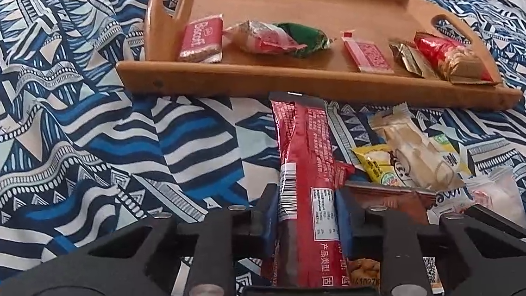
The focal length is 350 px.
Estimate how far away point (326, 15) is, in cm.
39.9
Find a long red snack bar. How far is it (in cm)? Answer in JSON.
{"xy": [308, 259], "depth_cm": 11.9}
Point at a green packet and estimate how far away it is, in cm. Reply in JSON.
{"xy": [316, 39], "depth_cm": 29.4}
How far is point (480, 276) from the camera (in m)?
0.060
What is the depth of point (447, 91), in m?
0.293
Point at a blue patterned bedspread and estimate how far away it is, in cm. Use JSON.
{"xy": [53, 159], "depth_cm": 15.8}
